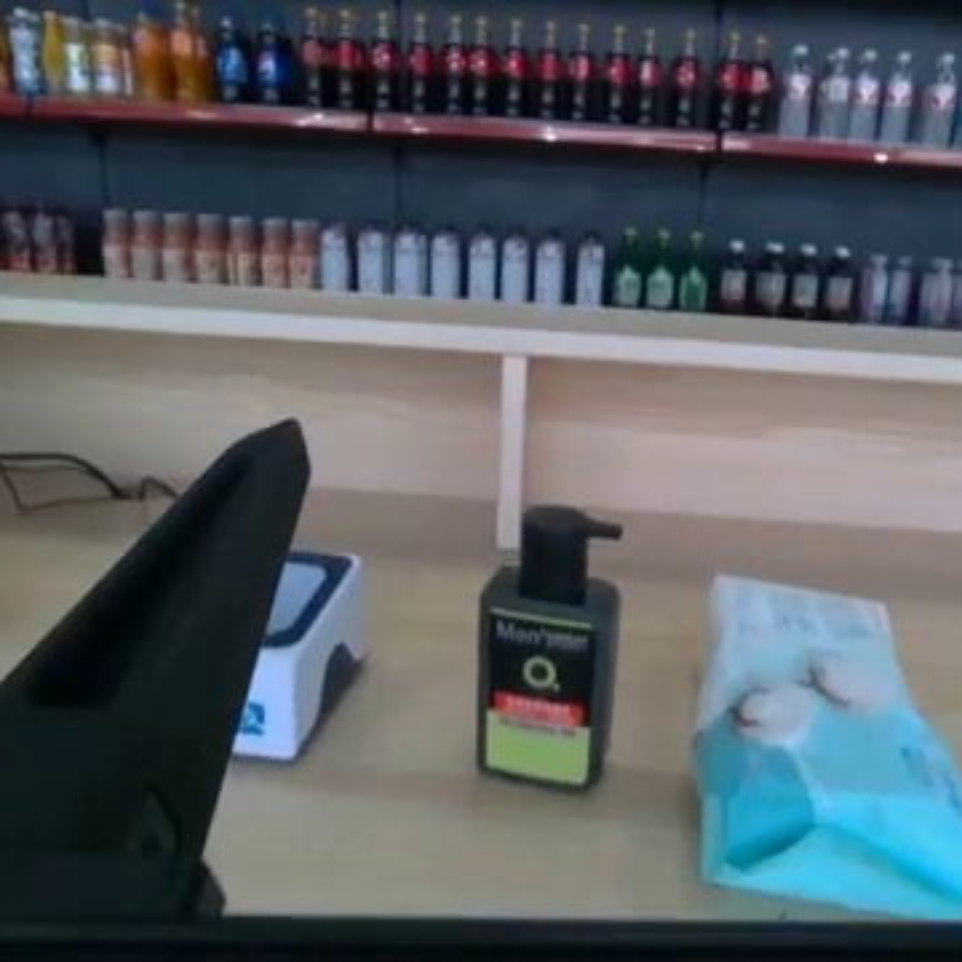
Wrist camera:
Query: In a coordinate system for this image where y increases upward, would the bottle @ (546, 605) get a lower y value than the tissue pack?
A) yes
B) no
Result: B)
Query: If the aim is to nudge the tissue pack so it ends up nearer the bottle @ (546, 605), should the gripper contact the tissue pack on its right or left side from the camera's perspective?
A) left
B) right
Result: B)
Query: In the camera image, the tissue pack is absent from which side of the bottle @ (546, 605): left or right?
A) left
B) right
Result: A)
Query: After rotating the image 180 degrees, would the bottle @ (546, 605) be shown higher than the tissue pack?
A) yes
B) no
Result: B)
